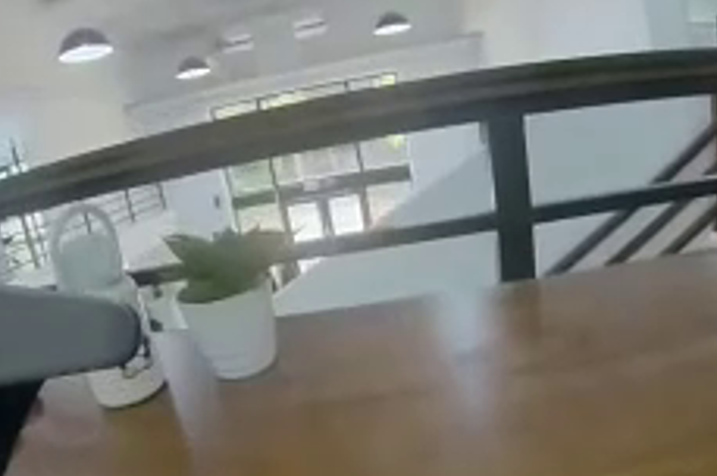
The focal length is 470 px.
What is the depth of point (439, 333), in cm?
51.7
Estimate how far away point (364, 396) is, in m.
0.43
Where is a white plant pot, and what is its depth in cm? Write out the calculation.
Location: (230, 330)
Opposite edges: (196, 343), (273, 328)
Size in pixels = sqrt((273 - 196)**2 + (343 - 328)**2) = 78 px
True size ~ 8.2 cm
Depth = focal length * true size / size in pixels = 470 * 8.2 / 78 = 49.4 cm
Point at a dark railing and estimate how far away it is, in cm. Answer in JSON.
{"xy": [493, 98], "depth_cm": 66.5}
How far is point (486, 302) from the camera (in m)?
0.57
